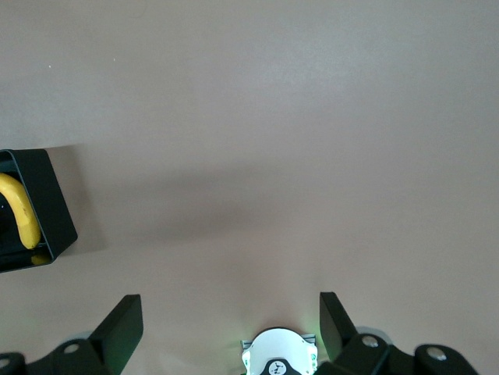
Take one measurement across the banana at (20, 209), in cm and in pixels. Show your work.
Real span ≈ 17.0 cm
Opposite edges: (5, 173), (36, 246)
Span in the image = √((36 - 5)² + (246 - 173)²) = 79 px
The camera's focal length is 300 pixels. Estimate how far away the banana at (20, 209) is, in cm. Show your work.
Depth = focal length · real span / span in the image = 300 · 17.0 / 79 = 64.6 cm
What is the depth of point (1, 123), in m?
0.65
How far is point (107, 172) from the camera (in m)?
0.66
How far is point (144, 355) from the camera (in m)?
0.78
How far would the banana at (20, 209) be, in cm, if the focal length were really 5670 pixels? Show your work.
Depth = focal length · real span / span in the image = 5670 · 17.0 / 79 = 1220.1 cm
